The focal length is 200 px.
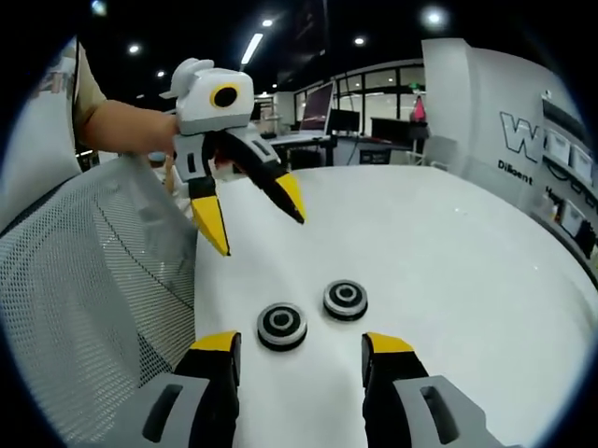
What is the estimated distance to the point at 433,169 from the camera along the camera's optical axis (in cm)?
78.8

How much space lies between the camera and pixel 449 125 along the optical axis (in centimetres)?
127.0

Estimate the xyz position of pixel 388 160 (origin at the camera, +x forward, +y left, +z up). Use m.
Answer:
(1.834, -0.912, 0.799)

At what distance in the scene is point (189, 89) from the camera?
4.65 inches

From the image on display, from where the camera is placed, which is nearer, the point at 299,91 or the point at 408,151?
the point at 408,151

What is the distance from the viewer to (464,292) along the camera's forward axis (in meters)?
0.180

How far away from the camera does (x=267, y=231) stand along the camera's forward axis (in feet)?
1.004

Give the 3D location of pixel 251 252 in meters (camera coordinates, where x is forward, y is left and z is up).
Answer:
(0.263, 0.068, -0.023)

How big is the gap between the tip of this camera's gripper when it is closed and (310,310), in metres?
0.059

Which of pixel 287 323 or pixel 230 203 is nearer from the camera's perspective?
pixel 287 323

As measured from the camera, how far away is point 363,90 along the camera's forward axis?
2.691m

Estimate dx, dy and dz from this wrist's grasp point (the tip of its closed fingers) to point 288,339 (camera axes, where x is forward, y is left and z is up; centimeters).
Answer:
(1.5, 1.5, -2.0)

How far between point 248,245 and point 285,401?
0.696 ft

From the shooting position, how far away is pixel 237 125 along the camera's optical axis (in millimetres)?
176

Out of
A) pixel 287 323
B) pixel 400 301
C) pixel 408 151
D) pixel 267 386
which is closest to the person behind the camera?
pixel 267 386

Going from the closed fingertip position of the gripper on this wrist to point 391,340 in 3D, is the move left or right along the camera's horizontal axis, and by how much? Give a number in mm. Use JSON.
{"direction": "right", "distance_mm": 44}

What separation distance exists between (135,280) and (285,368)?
0.873 ft

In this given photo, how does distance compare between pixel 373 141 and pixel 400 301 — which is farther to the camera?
pixel 373 141

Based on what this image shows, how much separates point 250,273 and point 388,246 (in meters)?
0.192

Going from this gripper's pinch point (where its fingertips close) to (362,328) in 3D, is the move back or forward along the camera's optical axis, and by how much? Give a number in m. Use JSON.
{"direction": "forward", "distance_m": 0.038}

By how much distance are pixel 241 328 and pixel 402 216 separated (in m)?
0.335

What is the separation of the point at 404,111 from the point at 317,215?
3008 millimetres

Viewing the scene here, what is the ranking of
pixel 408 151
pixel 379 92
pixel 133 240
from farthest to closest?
pixel 379 92
pixel 408 151
pixel 133 240

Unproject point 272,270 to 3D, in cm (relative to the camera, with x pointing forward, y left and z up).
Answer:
(23.4, 3.5, -4.2)

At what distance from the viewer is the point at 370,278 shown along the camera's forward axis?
0.710 feet

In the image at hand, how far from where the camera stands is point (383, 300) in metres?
0.189

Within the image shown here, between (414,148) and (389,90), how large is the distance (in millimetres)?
1472
